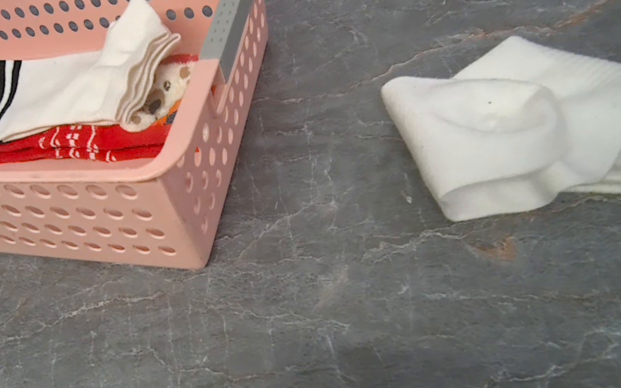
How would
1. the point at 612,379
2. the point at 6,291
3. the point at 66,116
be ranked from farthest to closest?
1. the point at 66,116
2. the point at 6,291
3. the point at 612,379

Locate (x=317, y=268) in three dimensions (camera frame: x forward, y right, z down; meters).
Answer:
(0.230, 0.003, 0.036)

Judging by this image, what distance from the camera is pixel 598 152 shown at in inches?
9.38

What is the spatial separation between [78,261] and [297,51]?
205mm

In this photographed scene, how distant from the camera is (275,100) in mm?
309

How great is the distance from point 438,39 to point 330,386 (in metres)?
0.225

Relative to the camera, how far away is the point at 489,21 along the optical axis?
1.091 ft

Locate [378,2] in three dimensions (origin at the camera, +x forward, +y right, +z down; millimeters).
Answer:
(360, 43, -125)

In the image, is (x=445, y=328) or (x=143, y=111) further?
(x=143, y=111)

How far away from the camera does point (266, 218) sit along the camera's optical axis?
0.251m

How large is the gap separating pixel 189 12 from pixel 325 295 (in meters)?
0.226

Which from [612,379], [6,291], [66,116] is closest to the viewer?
[612,379]

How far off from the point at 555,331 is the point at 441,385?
51mm

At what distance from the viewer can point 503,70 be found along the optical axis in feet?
0.896

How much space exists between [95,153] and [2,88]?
4.27 inches

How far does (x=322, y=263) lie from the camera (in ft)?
0.760

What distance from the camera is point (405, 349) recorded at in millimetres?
203

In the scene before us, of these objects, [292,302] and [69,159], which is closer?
[292,302]

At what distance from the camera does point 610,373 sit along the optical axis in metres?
0.194

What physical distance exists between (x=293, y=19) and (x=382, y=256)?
20.5 cm

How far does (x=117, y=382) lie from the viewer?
19.8cm

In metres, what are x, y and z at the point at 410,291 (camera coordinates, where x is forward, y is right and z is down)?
(0.219, 0.045, 0.044)

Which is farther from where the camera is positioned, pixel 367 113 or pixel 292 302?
pixel 367 113
